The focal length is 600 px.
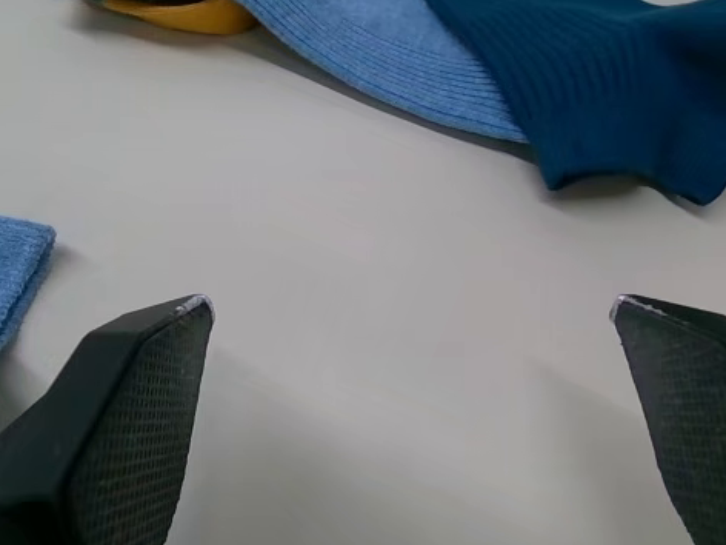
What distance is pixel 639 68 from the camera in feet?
0.543

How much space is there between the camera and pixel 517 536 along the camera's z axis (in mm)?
111

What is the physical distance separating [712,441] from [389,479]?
59 millimetres

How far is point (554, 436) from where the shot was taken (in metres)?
0.123

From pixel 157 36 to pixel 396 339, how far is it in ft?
0.416

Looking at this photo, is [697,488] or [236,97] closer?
[697,488]

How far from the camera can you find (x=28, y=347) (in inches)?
4.68

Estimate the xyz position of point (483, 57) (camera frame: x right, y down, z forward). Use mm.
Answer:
(38, -67, 186)

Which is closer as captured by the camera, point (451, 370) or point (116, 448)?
point (116, 448)

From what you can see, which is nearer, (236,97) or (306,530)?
(306,530)

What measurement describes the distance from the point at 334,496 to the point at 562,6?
16.1 centimetres

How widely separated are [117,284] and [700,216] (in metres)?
0.160

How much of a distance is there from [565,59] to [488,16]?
0.036 metres

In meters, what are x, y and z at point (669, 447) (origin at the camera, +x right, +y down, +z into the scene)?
(0.044, 0.025, 0.086)

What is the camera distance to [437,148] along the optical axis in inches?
7.01

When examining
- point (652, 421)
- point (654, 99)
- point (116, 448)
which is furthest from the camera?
point (654, 99)

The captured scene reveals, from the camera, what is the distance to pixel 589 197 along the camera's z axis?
0.173 m

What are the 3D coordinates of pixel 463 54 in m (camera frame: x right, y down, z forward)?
(0.033, -0.071, 0.194)

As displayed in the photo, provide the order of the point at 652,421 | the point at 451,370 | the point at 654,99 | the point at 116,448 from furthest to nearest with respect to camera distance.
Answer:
the point at 654,99 → the point at 451,370 → the point at 652,421 → the point at 116,448

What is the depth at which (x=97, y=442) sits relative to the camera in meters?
0.061

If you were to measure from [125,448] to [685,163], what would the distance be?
16.7cm

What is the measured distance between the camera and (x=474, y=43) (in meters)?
0.189

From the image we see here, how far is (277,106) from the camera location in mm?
177
